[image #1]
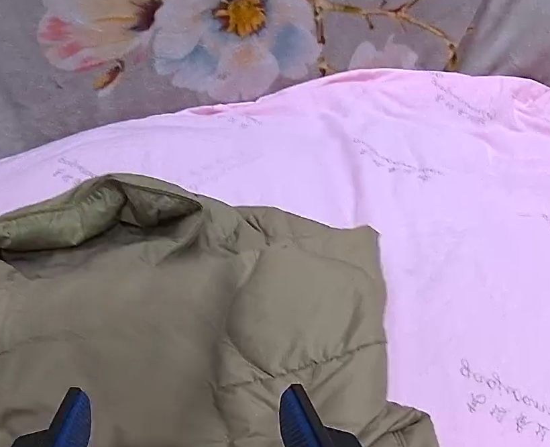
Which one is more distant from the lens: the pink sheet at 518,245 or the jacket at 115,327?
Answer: the pink sheet
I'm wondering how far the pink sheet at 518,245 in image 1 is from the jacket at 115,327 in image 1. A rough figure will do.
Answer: 33 cm
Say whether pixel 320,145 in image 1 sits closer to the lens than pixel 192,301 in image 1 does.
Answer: no
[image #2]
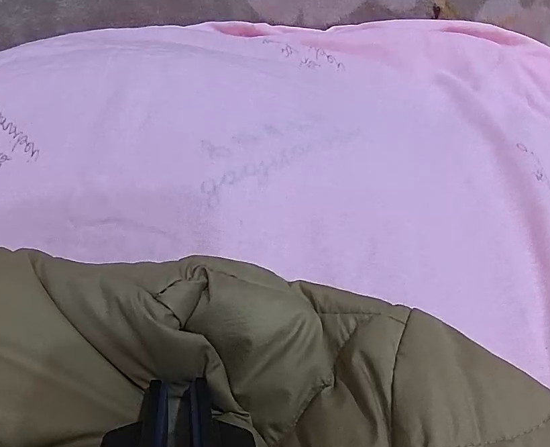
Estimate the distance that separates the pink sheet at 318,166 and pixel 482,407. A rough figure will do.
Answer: 12 cm
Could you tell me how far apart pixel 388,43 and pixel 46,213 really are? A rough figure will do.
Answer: 27 cm
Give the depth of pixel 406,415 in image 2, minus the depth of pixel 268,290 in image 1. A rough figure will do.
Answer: -17 cm
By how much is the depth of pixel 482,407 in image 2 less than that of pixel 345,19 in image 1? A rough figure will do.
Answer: 42 cm
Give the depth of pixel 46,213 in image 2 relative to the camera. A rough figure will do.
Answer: 15 cm
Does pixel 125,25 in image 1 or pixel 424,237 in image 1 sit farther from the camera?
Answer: pixel 125,25 in image 1
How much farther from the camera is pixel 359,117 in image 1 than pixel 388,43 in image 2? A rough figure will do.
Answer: 22 cm
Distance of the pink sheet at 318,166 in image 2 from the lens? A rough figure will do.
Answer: 18 cm
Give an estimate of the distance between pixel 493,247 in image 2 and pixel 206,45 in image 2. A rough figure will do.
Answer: 22 cm
